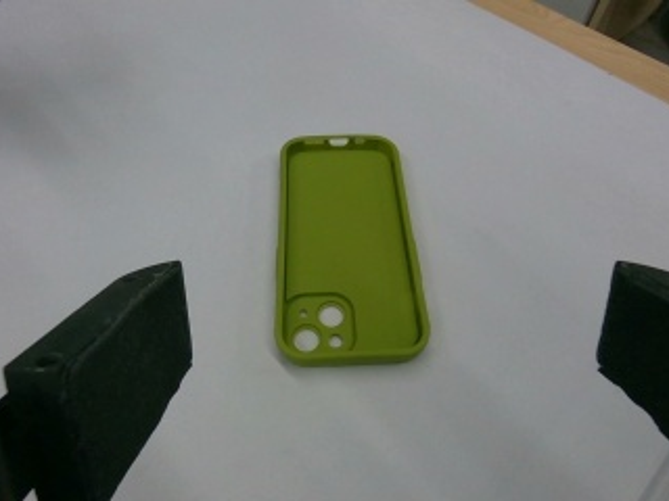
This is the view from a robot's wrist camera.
Tell me whether the point at (634, 324) is closer to the camera than the case at pixel (350, 251). Yes or no?
yes
Tell me whether the point at (659, 479) is closer to the camera than the point at (306, 32). Yes or no?
yes
Tell me whether the point at (594, 345) is closer to the camera than the point at (521, 61). Yes or no?
yes
